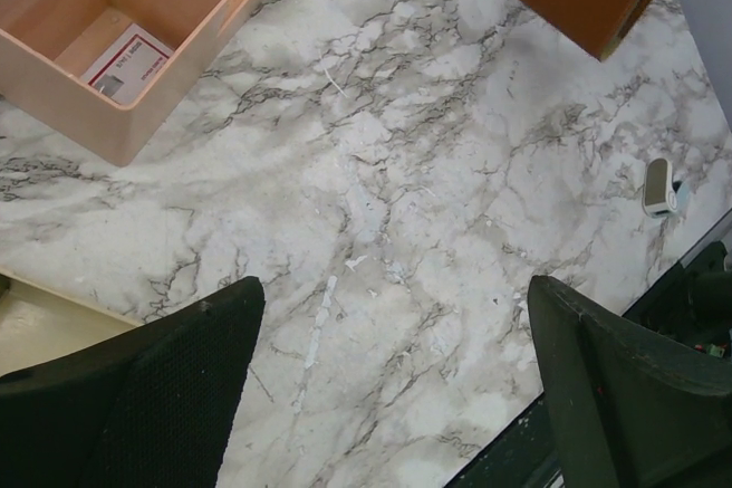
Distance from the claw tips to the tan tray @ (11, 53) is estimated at 7.4 in.
